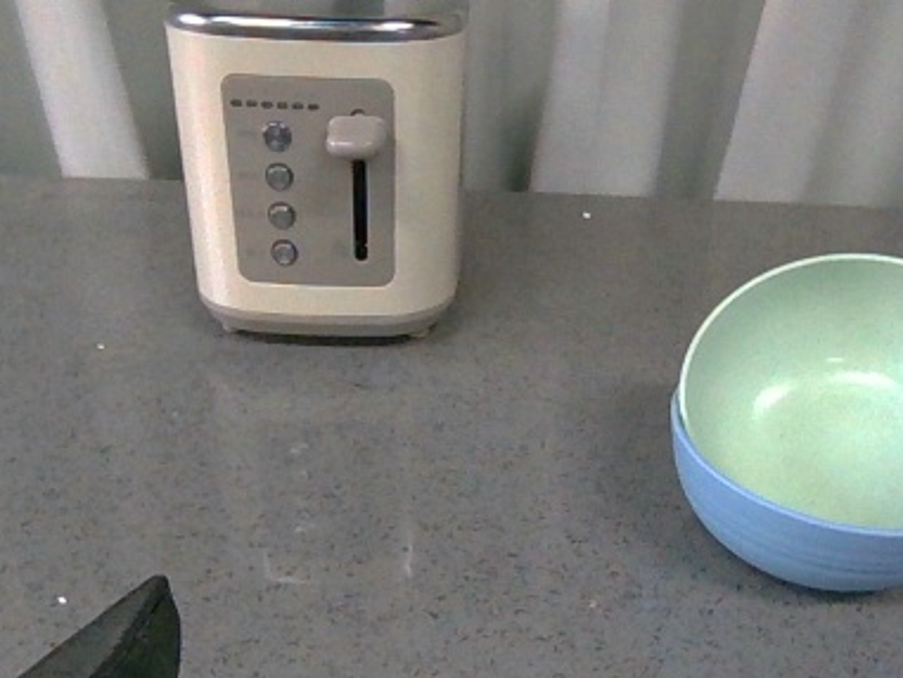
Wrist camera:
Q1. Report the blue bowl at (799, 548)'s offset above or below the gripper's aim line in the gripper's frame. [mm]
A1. down: 149 mm

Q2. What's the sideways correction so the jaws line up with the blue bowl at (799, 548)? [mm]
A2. right: 112 mm

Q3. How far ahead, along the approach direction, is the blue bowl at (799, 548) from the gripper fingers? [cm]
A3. 20.1 cm

